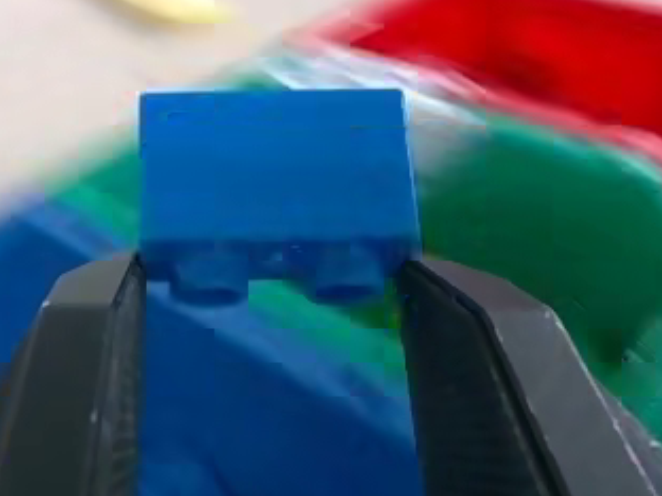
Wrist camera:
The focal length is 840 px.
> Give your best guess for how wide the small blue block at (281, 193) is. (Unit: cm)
I'd say 3.1 cm.
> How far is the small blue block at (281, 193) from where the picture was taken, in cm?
Somewhere near 9.6 cm.
